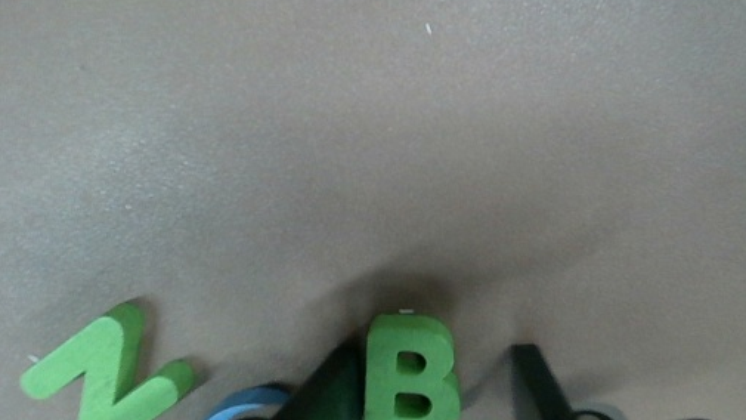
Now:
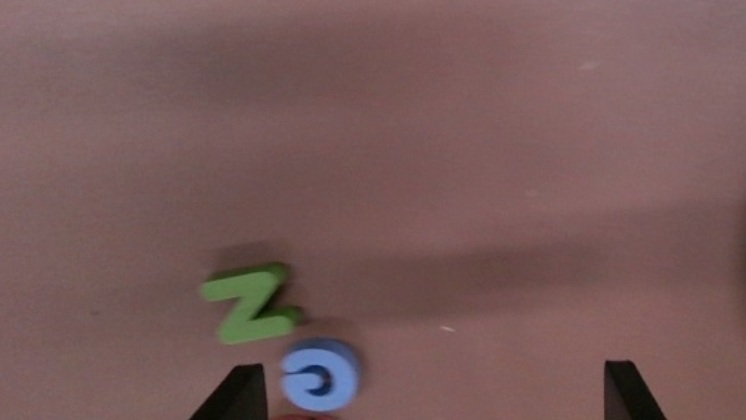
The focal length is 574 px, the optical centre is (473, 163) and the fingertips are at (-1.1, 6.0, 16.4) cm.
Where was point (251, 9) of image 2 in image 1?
out of view
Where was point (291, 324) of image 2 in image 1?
[178, 386]
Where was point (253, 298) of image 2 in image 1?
[104, 368]
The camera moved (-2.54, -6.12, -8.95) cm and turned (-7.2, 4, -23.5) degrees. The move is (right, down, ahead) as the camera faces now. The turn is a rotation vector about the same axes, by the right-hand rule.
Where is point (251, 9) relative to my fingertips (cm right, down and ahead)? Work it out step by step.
In image 1: out of view, so can't triangulate
Estimated depth ≈ 20.3 cm
Right of the camera = (x − centre x) × depth / focal length = (251 − 473) × 20.3 / 574 = -7.9 cm
Down from the camera = (y − centre y) × depth / focal length = (9 − 163) × 20.3 / 574 = -5.4 cm
From the fingertips = (right, down, depth) − fingertips = (-7.9, -5.4, 20.3) − (-1.1, 6.0, 16.4) = (-6.8, -11.4, 3.9) cm
If I closed now, would that point be between the fingertips? no
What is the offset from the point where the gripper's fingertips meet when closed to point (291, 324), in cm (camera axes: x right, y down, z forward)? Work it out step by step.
In image 1: (178, 386)
Lens distortion: small
With the camera's turn undone = (178, 386) rotated by (7.2, -4, 23.5) degrees = (83, 172)
Disparity in x = 83 − 291 = -208 px
Pixels from centre = 83 − 473 = -390 px
Depth = (focal length × move right − pixels from centre × move ahead) / disparity = (574 × (-2.54) − (-390) × (-8.95)) / (-208) = (-1457.96 − 3490.5) / (-208) = -4948.46 / (-208) = 23.8 cm
Right of the camera = (x − centre x) × depth / focal length = (291 − 473) × 23.8 / 574 = -7.5 cm
Down from the camera = (y − centre y) × depth / focal length = (324 − 163) × 23.8 / 574 = 6.7 cm
From the fingertips = (right, down, depth) − fingertips = (-7.5, 6.7, 23.8) − (-1.1, 6.0, 16.4) = (-6.4, 0.7, 7.4) cm
If I closed now, would that point be between the fingertips? no
